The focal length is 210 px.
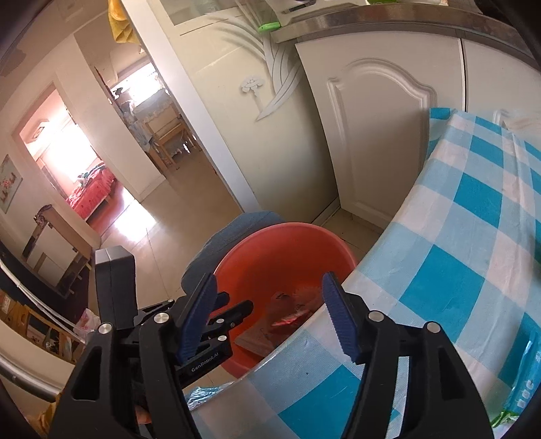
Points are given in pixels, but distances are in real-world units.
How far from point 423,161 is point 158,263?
4.737 ft

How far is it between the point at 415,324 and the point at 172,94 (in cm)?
52.0

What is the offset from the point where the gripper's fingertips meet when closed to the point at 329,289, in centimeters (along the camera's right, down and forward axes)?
(2.9, -0.2, -2.7)

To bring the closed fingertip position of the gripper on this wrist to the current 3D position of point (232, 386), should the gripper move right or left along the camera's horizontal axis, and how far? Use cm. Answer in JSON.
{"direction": "left", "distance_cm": 3.0}

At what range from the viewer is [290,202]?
74.9 cm

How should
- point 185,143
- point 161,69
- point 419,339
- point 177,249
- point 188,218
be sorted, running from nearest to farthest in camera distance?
point 419,339 < point 161,69 < point 177,249 < point 188,218 < point 185,143

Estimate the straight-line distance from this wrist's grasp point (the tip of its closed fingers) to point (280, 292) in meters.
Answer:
0.285

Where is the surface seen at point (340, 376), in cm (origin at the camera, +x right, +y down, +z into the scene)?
(4.2, 9.4, 9.8)

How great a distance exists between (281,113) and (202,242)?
2.880 feet

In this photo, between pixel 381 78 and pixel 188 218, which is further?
pixel 188 218

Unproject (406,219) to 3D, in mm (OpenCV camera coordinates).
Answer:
(112, -3, 148)

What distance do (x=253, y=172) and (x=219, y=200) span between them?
2.846 feet

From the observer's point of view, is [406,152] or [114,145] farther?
[114,145]

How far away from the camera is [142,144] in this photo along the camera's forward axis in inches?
74.49

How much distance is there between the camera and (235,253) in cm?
31.3

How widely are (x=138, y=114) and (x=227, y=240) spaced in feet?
6.802

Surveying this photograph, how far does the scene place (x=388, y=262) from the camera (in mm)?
134

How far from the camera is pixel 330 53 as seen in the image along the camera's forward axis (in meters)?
0.339

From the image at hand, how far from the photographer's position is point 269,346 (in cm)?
26.5

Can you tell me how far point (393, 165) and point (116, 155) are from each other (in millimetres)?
2395

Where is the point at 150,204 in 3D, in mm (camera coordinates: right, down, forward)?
(-1257, -202, 1900)

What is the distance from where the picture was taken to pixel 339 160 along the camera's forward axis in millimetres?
615

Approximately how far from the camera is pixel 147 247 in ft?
4.562

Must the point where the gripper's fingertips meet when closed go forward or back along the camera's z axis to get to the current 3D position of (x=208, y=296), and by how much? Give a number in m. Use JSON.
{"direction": "back", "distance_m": 0.029}

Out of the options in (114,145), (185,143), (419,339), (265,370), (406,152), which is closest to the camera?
(419,339)

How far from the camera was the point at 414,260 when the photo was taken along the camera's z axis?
0.125m
